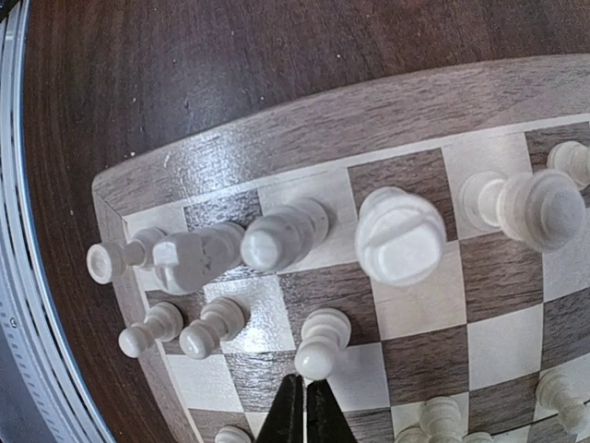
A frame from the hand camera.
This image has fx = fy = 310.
<question>Let me know the depth of the surface at (137,399). Answer in centimetres. Just the number.</question>
<answer>16.6</answer>
<question>Depth estimate for the surface at (277,41), please. Answer in centimetres. Just the number.</question>
<answer>12.0</answer>
<question>Estimate depth: the surface at (536,168). Answer in centimetres. Just the number.</question>
<answer>8.2</answer>
